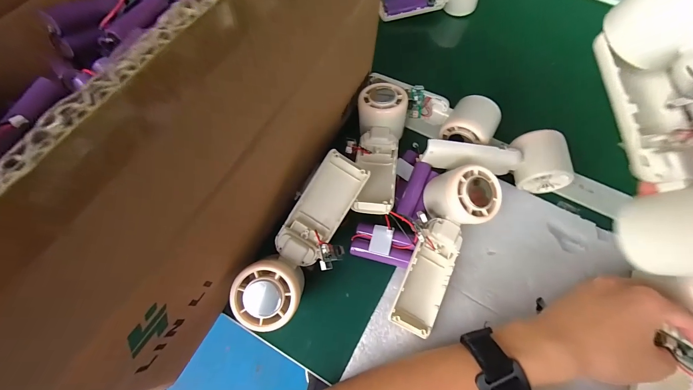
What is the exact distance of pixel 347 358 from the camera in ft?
0.90

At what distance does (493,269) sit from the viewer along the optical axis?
30.5 centimetres

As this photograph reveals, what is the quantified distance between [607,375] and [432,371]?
122 mm

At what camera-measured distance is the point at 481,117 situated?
13.07 inches

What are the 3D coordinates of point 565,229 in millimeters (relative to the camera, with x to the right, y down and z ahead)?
(240, 38, 325)

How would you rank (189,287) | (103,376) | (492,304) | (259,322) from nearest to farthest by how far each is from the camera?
1. (103,376)
2. (189,287)
3. (259,322)
4. (492,304)

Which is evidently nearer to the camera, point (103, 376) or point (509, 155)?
point (103, 376)

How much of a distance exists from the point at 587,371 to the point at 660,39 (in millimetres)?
222

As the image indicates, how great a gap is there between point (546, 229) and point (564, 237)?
0.069 ft

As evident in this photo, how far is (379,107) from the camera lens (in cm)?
33.4

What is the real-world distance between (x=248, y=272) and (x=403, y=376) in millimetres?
144

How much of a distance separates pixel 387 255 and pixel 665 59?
0.785ft

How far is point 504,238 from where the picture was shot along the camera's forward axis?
0.32m

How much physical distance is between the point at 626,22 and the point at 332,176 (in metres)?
0.23

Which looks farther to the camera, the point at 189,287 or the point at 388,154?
the point at 388,154

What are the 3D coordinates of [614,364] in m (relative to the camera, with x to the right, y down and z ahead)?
(0.191, 0.121, 0.211)

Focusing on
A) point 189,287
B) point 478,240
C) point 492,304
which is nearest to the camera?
point 189,287

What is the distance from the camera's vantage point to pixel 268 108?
0.967 ft

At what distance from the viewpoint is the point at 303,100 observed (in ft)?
1.09

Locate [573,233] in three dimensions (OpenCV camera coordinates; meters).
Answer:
(0.247, 0.042, 0.323)

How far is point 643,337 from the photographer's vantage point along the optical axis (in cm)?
21.4

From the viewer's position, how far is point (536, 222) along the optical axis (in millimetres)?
327

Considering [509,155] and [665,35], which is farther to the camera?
[509,155]
